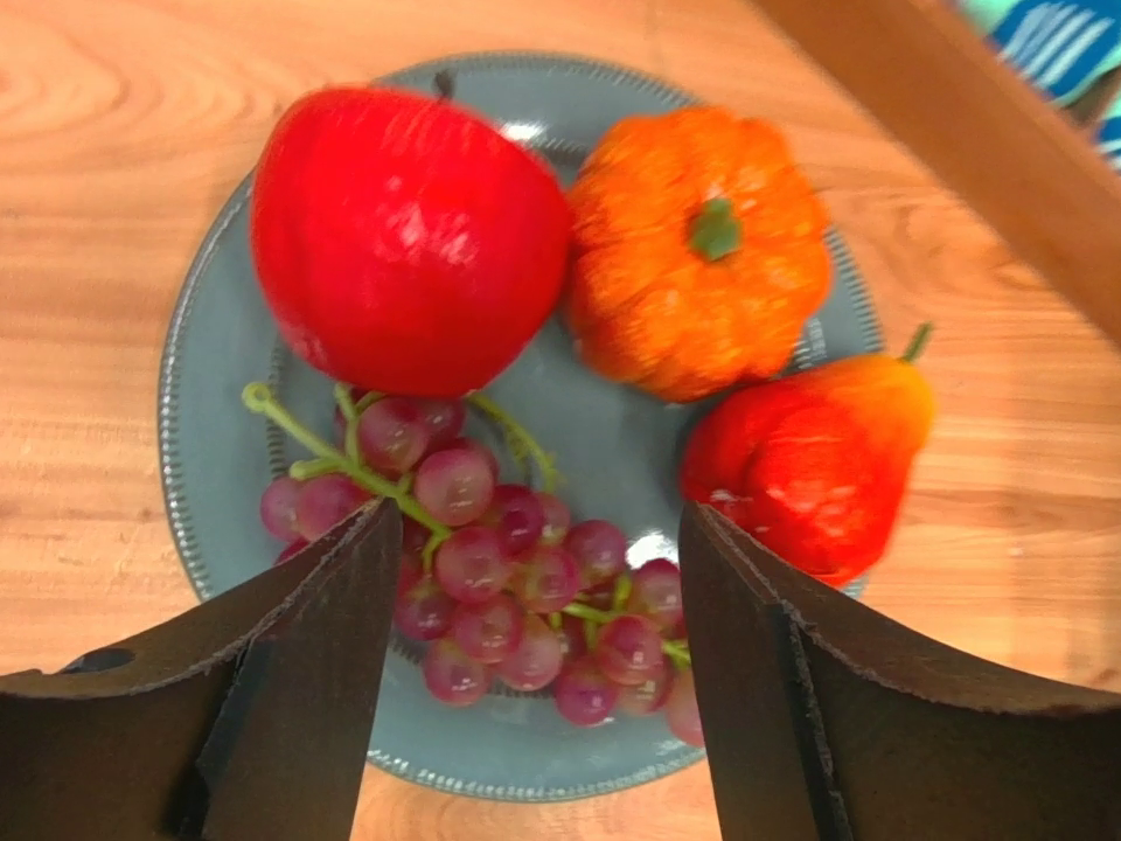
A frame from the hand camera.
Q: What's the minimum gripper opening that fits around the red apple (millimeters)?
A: 73 millimetres
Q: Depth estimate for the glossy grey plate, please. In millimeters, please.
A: 213 millimetres
